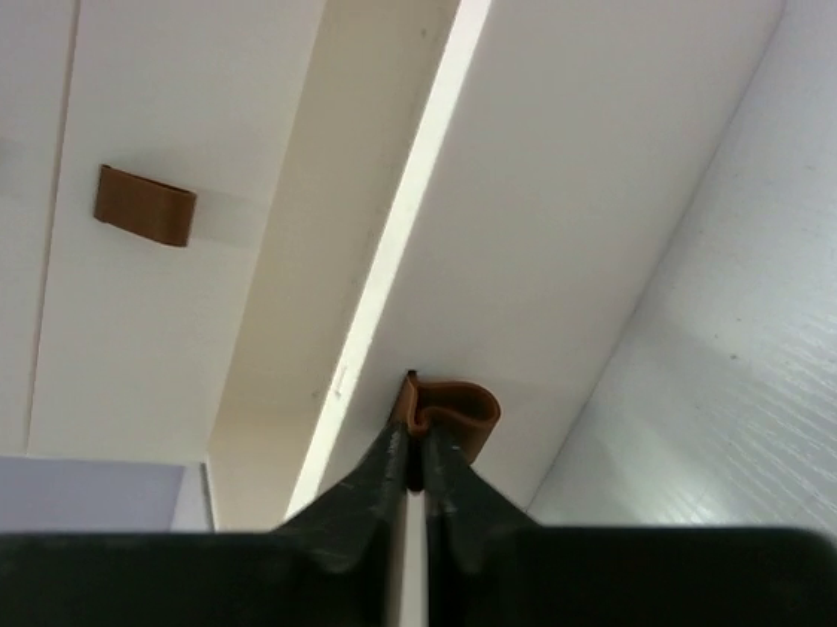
Prompt: depth of the white drawer at (186,88)
Report lengths in inches. Leave out the unit.
Response: 8.5

Prompt: Can you confirm the white drawer at (186,88) lies to the right of the end effector? Write 1 for yes and 0 for no.
Response: 0

